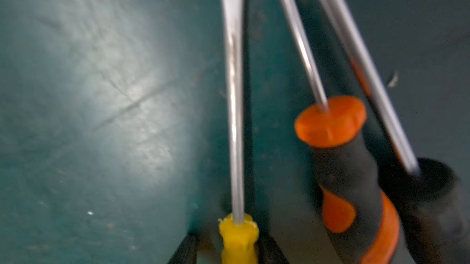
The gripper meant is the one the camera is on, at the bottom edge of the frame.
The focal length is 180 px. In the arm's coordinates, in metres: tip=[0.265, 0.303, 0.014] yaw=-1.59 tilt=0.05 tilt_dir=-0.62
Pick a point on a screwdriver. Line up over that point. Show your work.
Screwdriver: at (423, 188)
Spot straight below the gripper: (228, 250)
Offset right in the image ≈ 0.070 m
Offset up in the image ≈ 0.045 m
Image right, in the arm's axes = (cos(yaw), sin(yaw)) = (cos(-1.59), sin(-1.59)) = (-0.019, -1.000)
Image up, in the arm's axes = (-sin(yaw), cos(yaw)) = (1.000, -0.019)
Move = offset right × image right + offset up × image up = 0.070 × (-0.019, -1.000) + 0.045 × (1.000, -0.019) = (0.044, -0.071) m
New position = tip + move = (0.265, 0.303) + (0.044, -0.071) = (0.309, 0.232) m
Distance to move = √(0.044² + (-0.071)²) = 0.084 m
Lined up before the move (within 0.02 m)? 0.084 ≥ 0.02, so no
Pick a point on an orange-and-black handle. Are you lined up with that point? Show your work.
Orange-and-black handle: at (358, 213)
Spot straight below the gripper: (228, 250)
Offset right in the image ≈ 0.044 m
Offset up in the image ≈ 0.040 m
Image right, in the arm's axes = (cos(yaw), sin(yaw)) = (cos(-1.59), sin(-1.59)) = (-0.019, -1.000)
Image up, in the arm's axes = (-sin(yaw), cos(yaw)) = (1.000, -0.019)
Move = offset right × image right + offset up × image up = 0.044 × (-0.019, -1.000) + 0.040 × (1.000, -0.019) = (0.039, -0.045) m
New position = tip + move = (0.265, 0.303) + (0.039, -0.045) = (0.304, 0.258) m
Distance to move = √(0.039² + (-0.045)²) = 0.060 m
Lined up (within 0.02 m)? 0.060 ≥ 0.02, so no
